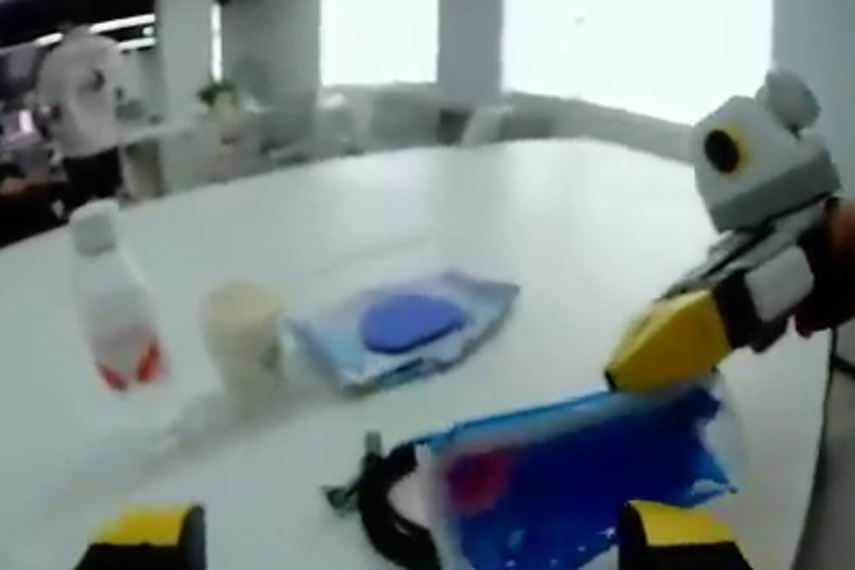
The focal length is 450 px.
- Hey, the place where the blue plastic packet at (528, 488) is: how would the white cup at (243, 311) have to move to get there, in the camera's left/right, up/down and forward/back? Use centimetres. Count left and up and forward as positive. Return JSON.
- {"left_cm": -15.6, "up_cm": -5.8, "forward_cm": -18.1}
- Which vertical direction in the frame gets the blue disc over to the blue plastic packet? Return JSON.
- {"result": "down"}
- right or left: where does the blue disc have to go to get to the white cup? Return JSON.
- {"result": "left"}
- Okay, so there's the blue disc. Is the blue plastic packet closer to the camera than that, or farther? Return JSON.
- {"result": "closer"}
